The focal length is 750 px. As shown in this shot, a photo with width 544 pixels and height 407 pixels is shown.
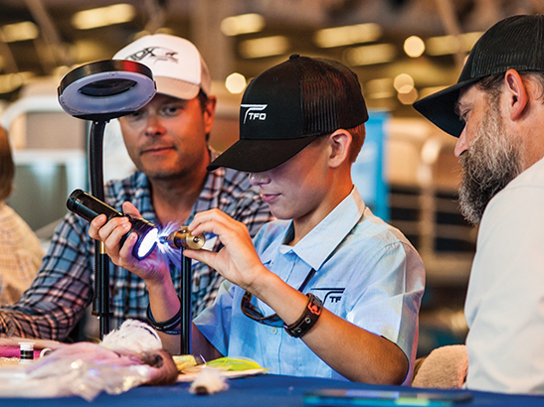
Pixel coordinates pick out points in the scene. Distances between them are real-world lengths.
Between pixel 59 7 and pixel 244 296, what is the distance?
922 cm

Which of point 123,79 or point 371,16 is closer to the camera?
point 123,79

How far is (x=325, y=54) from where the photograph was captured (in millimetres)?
13496

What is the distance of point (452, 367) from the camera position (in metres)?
1.72

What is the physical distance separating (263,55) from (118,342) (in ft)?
41.9

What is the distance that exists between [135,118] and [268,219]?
50 cm

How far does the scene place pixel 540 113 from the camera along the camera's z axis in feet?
4.42

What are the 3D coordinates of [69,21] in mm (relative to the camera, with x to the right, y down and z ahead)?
(-2835, -2550, 10416)

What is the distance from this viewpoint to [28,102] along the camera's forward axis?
550 cm

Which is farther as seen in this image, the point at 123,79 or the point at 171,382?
the point at 123,79

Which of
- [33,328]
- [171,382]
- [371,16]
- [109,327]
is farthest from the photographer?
[371,16]

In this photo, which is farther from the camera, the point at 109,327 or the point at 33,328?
the point at 33,328

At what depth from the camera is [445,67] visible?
1482cm

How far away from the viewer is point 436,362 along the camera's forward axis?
1776 millimetres

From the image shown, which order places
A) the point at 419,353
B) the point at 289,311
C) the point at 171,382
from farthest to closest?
the point at 419,353 > the point at 289,311 > the point at 171,382

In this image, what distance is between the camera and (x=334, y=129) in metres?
1.59

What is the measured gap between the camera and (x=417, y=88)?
15866 mm

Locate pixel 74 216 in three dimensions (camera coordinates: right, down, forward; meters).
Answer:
(-0.62, 0.04, 2.33)

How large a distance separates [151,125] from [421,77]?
44.6 ft

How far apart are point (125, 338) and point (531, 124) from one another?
0.81 metres

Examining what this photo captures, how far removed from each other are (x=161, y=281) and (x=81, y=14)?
9.35m

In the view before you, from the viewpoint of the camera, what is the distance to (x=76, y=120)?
18.5 ft

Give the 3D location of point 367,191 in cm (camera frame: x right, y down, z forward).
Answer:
(78, -10, 613)
